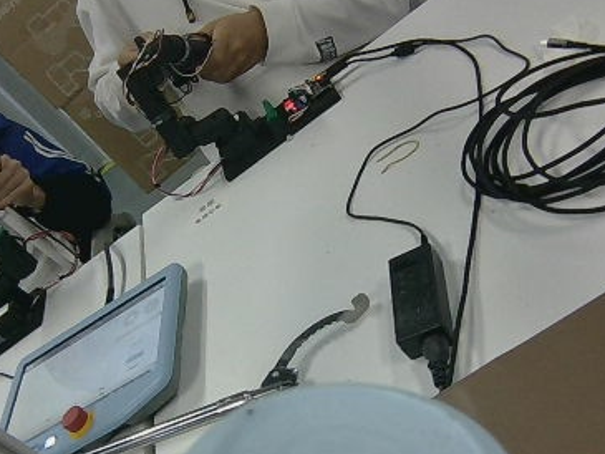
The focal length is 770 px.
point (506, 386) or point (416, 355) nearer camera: point (506, 386)
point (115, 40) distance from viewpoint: 141.0 centimeters
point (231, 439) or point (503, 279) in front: point (231, 439)
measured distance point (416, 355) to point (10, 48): 243.9 centimeters
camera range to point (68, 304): 113.9 centimeters
